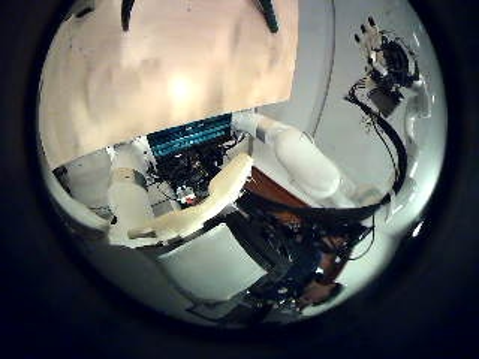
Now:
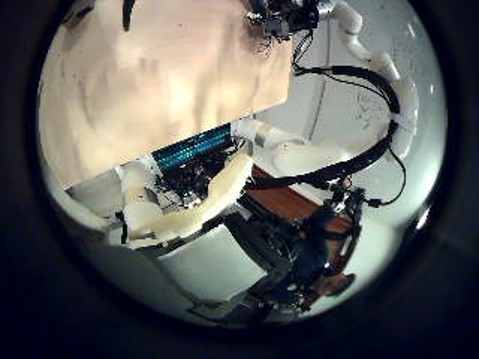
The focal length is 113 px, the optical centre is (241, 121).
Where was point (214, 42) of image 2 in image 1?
[219, 30]
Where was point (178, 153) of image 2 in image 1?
[174, 141]
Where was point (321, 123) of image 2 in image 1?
[323, 125]
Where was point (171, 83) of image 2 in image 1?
[173, 64]
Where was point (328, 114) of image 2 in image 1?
[331, 116]
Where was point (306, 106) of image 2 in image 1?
[308, 108]
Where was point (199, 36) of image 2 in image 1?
[205, 23]
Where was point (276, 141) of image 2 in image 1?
[277, 137]
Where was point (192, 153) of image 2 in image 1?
[189, 143]
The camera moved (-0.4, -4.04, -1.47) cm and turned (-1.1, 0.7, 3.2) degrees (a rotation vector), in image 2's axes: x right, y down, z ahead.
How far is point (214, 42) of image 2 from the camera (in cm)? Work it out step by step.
Match in image 1: (219, 30)
Lens distortion: too large to triangulate
Depth by eye: about 27.8 cm
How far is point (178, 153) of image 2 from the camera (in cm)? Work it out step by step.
Match in image 1: (174, 141)
Lens distortion: too large to triangulate
Depth by eye: about 37.1 cm
